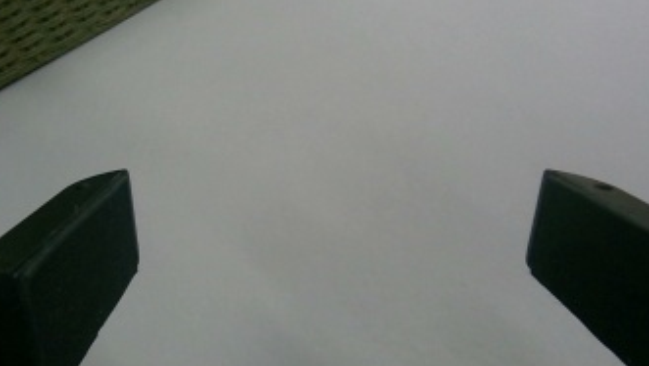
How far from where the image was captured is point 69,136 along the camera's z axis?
307 millimetres

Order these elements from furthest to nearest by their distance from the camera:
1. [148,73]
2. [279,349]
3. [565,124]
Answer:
[148,73] > [565,124] > [279,349]

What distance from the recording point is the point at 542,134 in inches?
10.76

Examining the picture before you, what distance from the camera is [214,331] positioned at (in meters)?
0.215

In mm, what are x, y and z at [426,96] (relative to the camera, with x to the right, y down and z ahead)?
(70, -60, 301)

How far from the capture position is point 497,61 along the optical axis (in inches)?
12.45

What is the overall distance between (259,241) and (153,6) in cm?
29.4

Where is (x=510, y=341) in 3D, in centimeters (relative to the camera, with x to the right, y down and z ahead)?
(8.5, 7.2, 20.4)

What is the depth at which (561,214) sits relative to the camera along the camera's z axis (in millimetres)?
92

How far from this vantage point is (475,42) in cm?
33.1

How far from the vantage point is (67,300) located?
0.065 m

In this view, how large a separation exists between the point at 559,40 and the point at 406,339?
254mm

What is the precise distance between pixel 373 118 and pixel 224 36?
0.540 ft

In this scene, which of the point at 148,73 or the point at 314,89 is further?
the point at 148,73

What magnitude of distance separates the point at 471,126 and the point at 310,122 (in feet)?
0.346

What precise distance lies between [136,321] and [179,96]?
175 mm

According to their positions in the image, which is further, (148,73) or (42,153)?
(148,73)

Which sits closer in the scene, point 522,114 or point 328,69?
point 522,114

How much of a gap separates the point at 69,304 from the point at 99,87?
0.325 m

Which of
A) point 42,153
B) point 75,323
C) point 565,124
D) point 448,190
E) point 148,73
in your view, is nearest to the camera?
point 75,323

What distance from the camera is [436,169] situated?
0.867 feet

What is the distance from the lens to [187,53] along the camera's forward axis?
0.354m

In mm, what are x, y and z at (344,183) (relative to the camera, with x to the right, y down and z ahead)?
(11, 0, 263)
